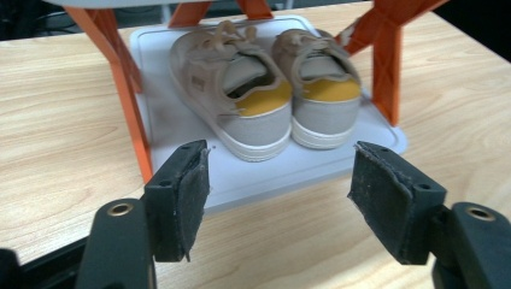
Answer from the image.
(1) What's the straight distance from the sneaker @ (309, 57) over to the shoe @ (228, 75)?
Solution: 7.0 cm.
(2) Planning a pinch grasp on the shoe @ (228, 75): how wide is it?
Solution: 7.8 cm.
